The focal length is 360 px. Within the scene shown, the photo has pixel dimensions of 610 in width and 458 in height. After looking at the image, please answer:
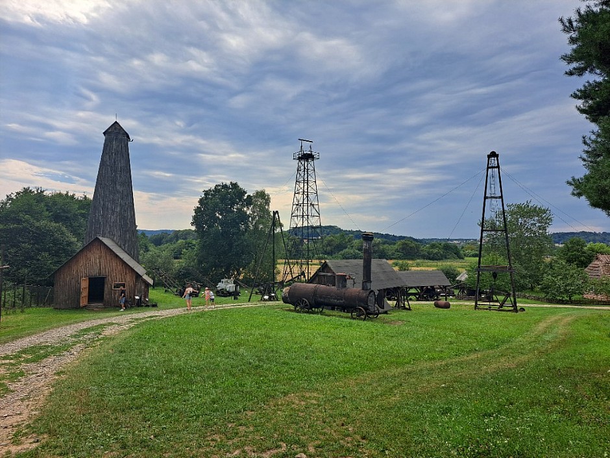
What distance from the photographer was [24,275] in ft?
117

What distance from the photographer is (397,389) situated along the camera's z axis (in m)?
11.0

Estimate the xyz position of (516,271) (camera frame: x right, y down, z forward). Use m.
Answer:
(28.51, 5.68, 48.66)

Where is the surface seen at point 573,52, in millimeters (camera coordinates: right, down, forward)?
(8670, -5668, 11656)

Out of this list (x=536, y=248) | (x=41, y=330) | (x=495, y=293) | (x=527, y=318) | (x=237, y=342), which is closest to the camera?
(x=237, y=342)

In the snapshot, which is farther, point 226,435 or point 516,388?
point 516,388

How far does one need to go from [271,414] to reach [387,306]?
73.7 feet

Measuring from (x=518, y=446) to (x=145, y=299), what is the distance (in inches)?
1228

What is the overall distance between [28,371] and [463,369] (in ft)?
49.7

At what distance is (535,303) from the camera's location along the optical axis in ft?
134

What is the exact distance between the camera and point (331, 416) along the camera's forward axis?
902cm

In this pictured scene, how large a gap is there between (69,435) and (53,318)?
20.1 metres

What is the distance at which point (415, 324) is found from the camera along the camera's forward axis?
23.1m

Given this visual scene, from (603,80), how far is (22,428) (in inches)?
744

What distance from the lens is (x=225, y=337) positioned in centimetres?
1702

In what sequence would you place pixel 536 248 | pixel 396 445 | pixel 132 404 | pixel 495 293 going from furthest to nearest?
pixel 536 248
pixel 495 293
pixel 132 404
pixel 396 445

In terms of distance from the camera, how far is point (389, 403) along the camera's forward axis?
9.85 metres

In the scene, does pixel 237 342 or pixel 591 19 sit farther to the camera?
pixel 237 342

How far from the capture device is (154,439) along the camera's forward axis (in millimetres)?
7738

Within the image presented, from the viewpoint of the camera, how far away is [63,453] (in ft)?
23.4

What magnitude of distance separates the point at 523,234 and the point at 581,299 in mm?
17509

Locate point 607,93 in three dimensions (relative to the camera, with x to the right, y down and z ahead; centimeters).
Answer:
(933, -418, 1115)

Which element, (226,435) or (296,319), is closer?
(226,435)
